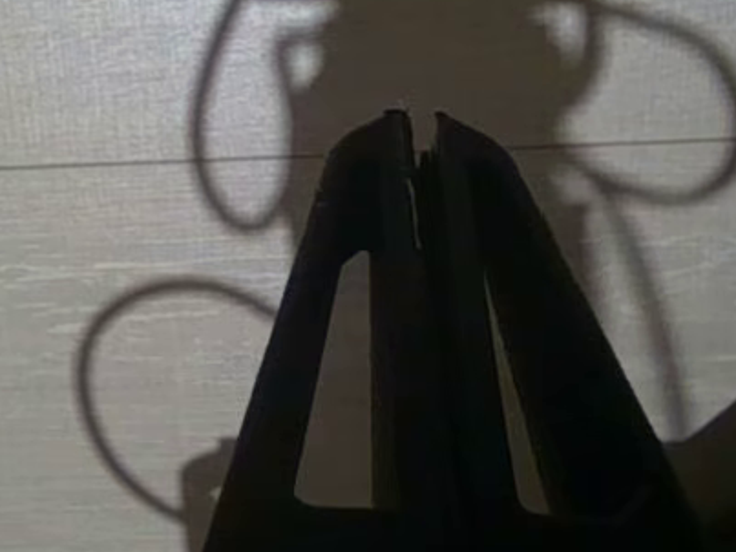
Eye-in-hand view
Looking through the camera, the point at [694, 297] is about 48.1 cm away.
The distance from the camera to the point at [333, 72] is 43.9 cm.
The z-distance from the camera to the point at [123, 313] is 47.6 cm.
Depth-wise, of the point at [84, 547] and the point at [731, 70], the nearer is the point at [731, 70].
In camera coordinates, the point at [148, 33] has a depth of 43.0 cm.
In camera coordinates, the point at [612, 165] has a depth of 45.8 cm.
The vector from the point at [694, 297] to the point at [333, 72] has a length of 17.1 cm.
